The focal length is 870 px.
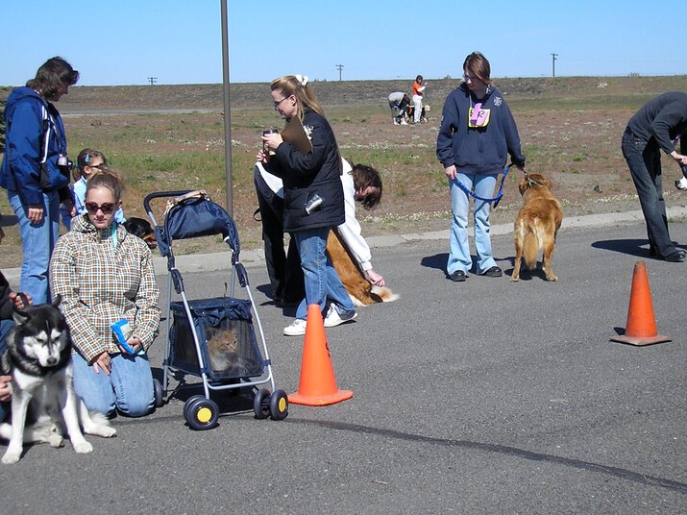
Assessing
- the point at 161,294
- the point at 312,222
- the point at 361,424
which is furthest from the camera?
the point at 161,294

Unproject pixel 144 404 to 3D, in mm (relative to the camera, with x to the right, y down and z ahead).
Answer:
(-1275, 939, 5584)

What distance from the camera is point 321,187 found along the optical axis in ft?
23.1

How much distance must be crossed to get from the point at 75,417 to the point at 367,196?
13.2ft

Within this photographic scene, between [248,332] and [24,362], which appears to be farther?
[248,332]

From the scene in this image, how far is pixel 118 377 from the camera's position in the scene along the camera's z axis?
5.57 meters

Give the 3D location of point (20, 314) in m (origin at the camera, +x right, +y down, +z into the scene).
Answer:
(-1.79, 0.32, 4.83)

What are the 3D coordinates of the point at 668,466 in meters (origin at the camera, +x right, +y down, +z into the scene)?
(1.78, 1.14, 4.77)

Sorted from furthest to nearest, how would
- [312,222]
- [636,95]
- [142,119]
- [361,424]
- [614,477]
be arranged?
[636,95] > [142,119] > [312,222] > [361,424] > [614,477]

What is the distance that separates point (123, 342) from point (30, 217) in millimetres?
1910

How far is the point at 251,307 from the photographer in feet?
19.6

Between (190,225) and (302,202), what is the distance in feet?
4.34

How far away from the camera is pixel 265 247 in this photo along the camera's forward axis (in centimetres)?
888

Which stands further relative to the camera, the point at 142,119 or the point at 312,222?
the point at 142,119

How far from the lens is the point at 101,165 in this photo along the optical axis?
7.93 meters

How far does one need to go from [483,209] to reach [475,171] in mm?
487

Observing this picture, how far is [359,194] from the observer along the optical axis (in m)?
8.29

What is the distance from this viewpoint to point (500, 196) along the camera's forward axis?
992 cm

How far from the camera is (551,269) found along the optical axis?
9.89m

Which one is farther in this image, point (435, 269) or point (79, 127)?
point (79, 127)

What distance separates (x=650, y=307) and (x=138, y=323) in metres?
4.25

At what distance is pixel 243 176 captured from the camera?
19.0m

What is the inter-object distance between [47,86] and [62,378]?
2935mm
